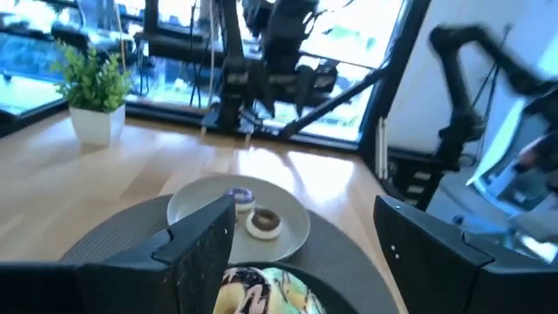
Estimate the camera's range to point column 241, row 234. 388 mm
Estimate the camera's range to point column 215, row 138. 685 mm
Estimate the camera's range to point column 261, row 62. 490 mm
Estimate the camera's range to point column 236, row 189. 458 mm
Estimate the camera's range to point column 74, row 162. 469 mm
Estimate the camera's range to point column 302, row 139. 755 mm
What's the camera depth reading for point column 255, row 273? 232 mm
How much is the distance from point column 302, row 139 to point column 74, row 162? 499 mm
